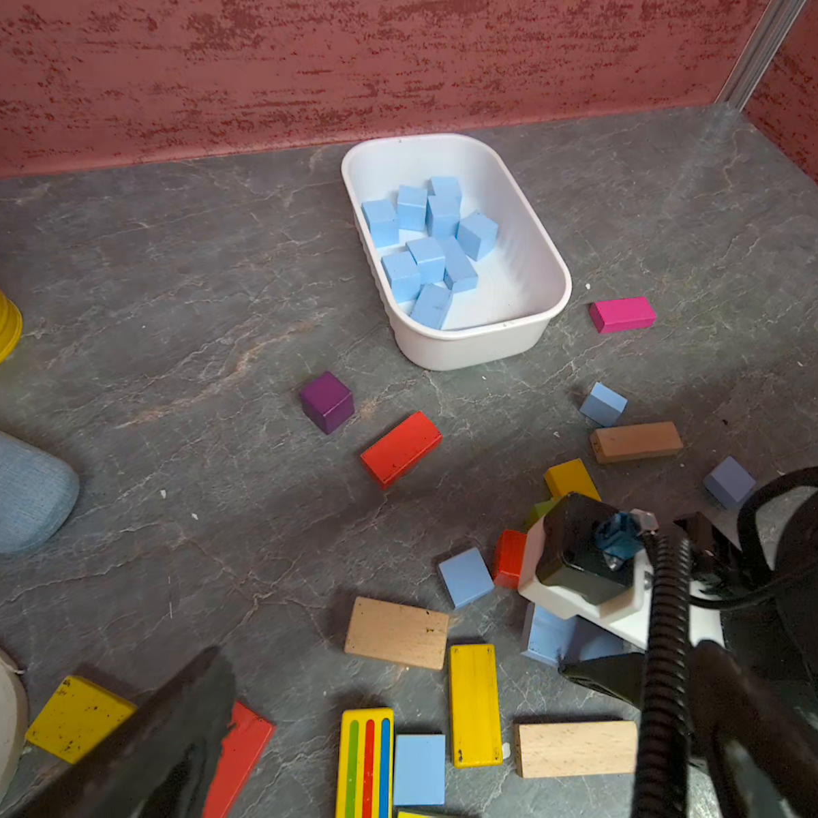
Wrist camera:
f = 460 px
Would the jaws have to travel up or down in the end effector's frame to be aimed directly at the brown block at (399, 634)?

In the end effector's frame, the vertical direction toward the brown block at (399, 634) is down.

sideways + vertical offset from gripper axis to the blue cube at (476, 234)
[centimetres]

Approximately 1.7 cm to the right and 2.3 cm up.

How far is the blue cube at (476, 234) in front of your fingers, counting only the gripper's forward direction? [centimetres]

Around 42.7 cm to go.

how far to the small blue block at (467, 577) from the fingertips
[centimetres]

The gap is 22.7 cm.

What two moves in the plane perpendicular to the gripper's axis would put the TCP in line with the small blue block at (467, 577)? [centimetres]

The in-plane displacement from the gripper axis to the small blue block at (467, 577) amounts to 0.5 cm to the right and 15.2 cm down.

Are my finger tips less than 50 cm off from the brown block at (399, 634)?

yes

